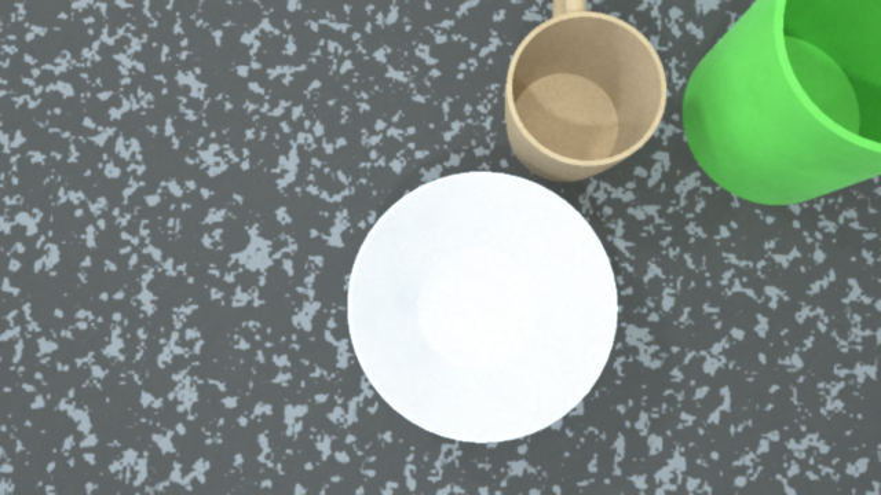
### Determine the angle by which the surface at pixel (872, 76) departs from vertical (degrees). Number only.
0

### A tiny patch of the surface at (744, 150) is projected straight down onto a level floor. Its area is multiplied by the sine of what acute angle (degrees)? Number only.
0

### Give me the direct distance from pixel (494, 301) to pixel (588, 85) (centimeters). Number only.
13

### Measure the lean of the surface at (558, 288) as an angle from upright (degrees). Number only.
35

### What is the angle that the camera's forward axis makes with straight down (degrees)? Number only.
7

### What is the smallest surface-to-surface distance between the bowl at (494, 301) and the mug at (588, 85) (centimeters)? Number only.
1

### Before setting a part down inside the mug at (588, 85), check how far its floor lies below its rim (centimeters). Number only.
6

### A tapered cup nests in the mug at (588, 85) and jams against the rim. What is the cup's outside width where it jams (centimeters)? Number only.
7

